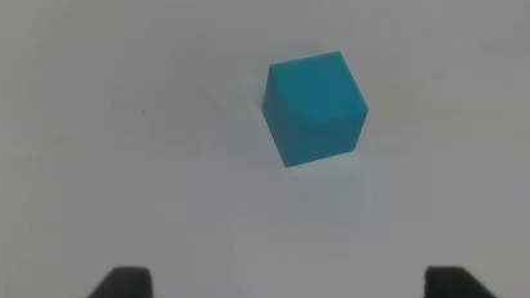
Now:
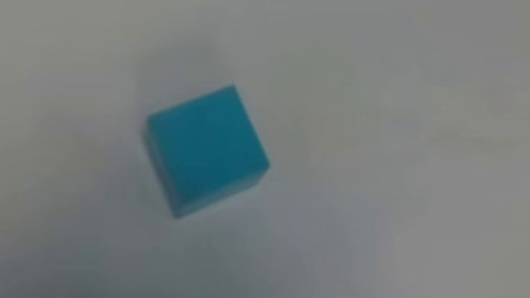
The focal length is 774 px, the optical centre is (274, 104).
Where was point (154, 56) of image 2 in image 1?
[273, 51]
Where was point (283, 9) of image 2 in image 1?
[381, 27]
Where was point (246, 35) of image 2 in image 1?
[349, 42]
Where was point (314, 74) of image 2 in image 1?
[406, 74]
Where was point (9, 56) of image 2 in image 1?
[161, 42]
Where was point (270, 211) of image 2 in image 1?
[365, 169]
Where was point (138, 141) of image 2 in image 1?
[257, 108]
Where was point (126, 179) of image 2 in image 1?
[245, 133]
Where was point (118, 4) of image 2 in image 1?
[247, 15]
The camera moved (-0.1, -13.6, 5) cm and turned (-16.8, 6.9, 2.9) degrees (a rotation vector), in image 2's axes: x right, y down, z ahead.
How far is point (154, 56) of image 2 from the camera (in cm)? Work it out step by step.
Same point in image 1: (273, 51)
Lens distortion: small
Without the rotation = (273, 51) rotated by (16.8, -6.9, -2.9) degrees = (166, -188)
Shift in y = -188 - 56 = -244 px
Pixels from centre = -188 - 104 = -292 px
Depth = (focal length × move down - pixels from centre × move ahead) / shift = (774 × (-13.6) - (-292) × 5) / (-244) = (-10526.4 - (-1460)) / (-244) = -9066.4 / (-244) = 37.2 cm
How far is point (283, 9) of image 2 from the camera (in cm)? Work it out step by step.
Same point in image 1: (381, 27)
Lens distortion: small
Without the rotation = (381, 27) rotated by (16.8, -6.9, -2.9) degrees = (281, -218)
Shift in y = -218 - 9 = -227 px
Pixels from centre = -218 - 104 = -322 px
Depth = (focal length × move down - pixels from centre × move ahead) / shift = (774 × (-13.6) - (-322) × 5) / (-227) = (-10526.4 - (-1610)) / (-227) = -8916.4 / (-227) = 39.3 cm
